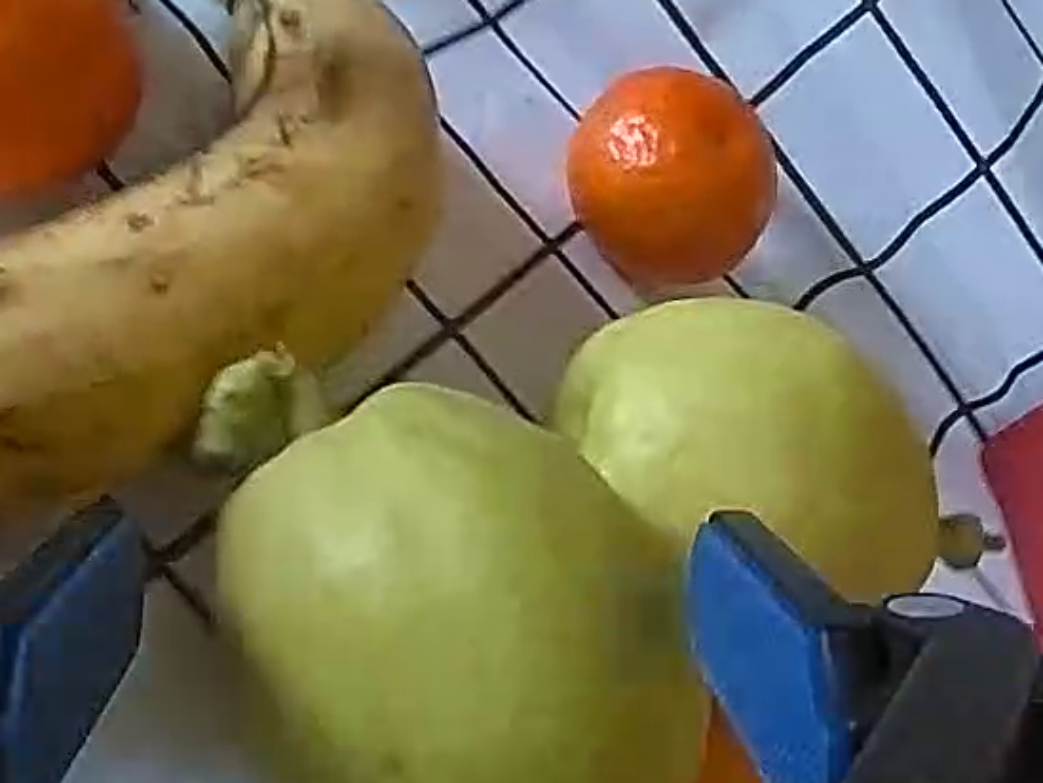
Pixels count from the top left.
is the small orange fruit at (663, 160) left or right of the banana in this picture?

Right.

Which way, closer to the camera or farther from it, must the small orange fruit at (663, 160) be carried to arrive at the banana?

Closer.

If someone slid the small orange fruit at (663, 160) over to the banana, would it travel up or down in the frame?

Down.

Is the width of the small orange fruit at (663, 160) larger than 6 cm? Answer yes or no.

No.

